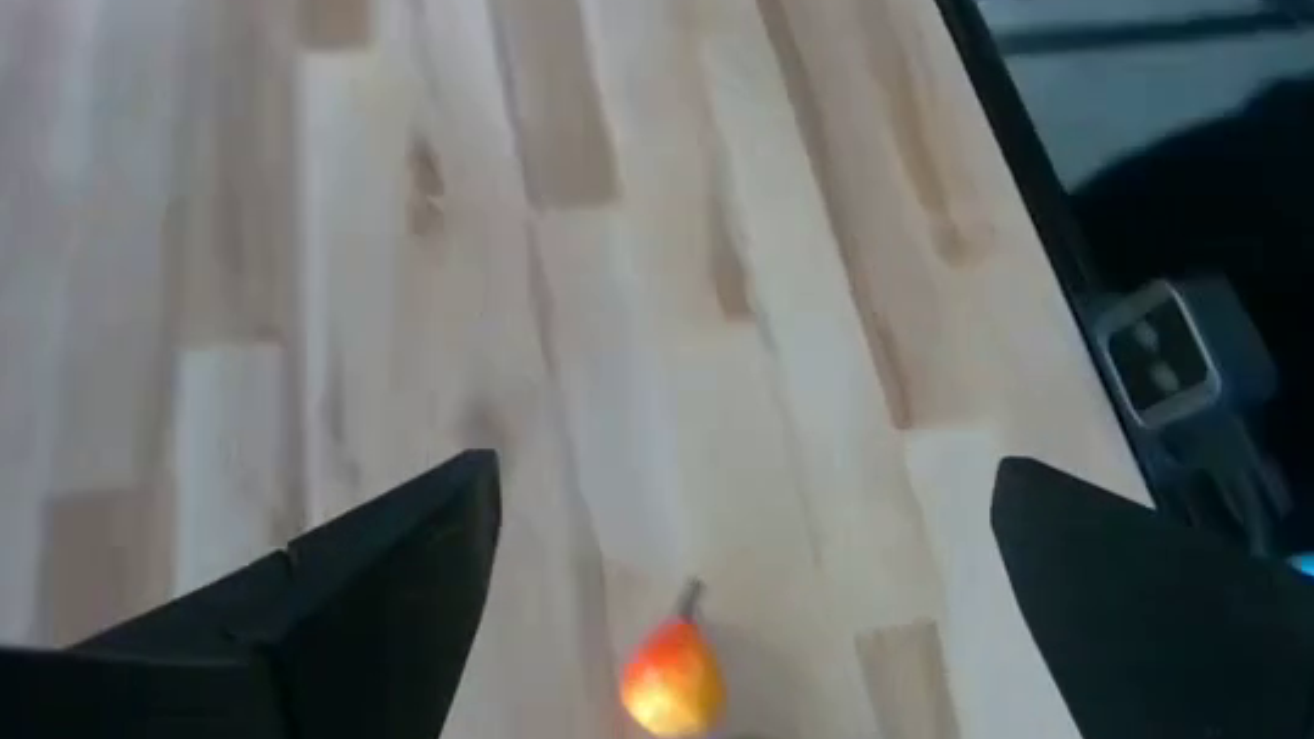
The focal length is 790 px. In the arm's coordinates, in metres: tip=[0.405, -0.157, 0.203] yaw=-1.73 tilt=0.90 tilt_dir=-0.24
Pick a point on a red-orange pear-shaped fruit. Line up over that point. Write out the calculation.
Red-orange pear-shaped fruit: pixel (671, 679)
Spot straight below the gripper: (666, 693)
Error right in the image ~ 0.001 m
Error up in the image ~ 0.004 m
Image right, in the arm's axes = (cos(yaw), sin(yaw)) = (cos(-1.73), sin(-1.73)) = (-0.159, -0.987)
Image up, in the arm's axes = (-sin(yaw), cos(yaw)) = (0.987, -0.159)
Move = error right * image right + error up * image up = 0.001 * (-0.159, -0.987) + 0.004 * (0.987, -0.159) = (0.004, -0.002) m
New position = tip + move = (0.405, -0.157) + (0.004, -0.002) = (0.409, -0.159) m
Distance to move = sqrt(0.004**2 + (-0.002)**2) = 0.004 m
Lined up to begin with (within 0.02 m)? 0.004 < 0.02, so yes
